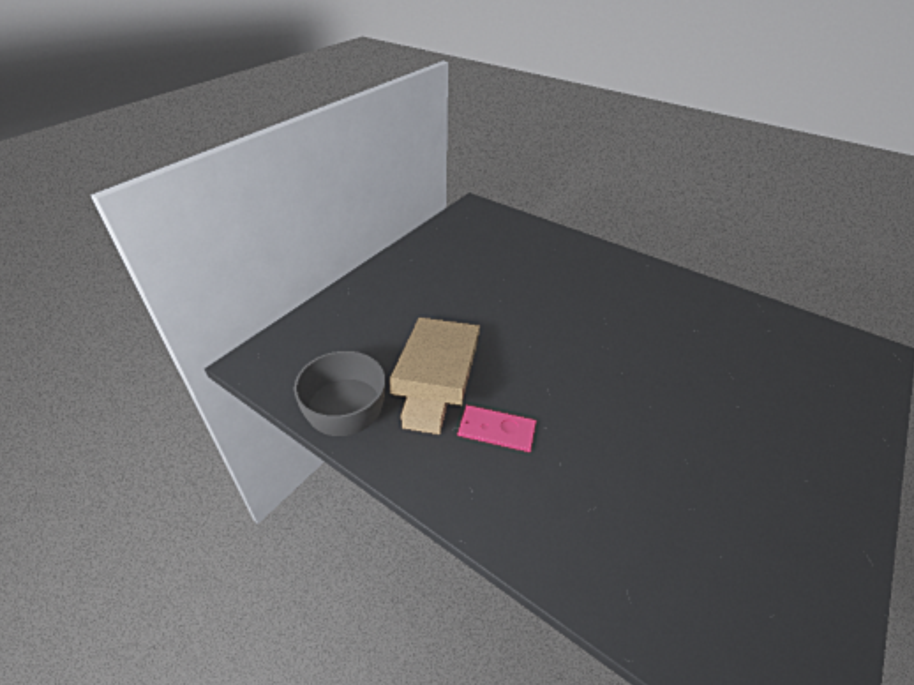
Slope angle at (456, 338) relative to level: 11 degrees
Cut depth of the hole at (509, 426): 0.5 cm
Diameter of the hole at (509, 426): 3.5 cm
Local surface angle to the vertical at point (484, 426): 90 degrees
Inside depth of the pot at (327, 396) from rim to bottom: 6.7 cm
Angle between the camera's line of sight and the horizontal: 43 degrees
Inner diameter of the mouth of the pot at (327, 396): 16.1 cm
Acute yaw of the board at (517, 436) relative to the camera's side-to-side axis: 14 degrees
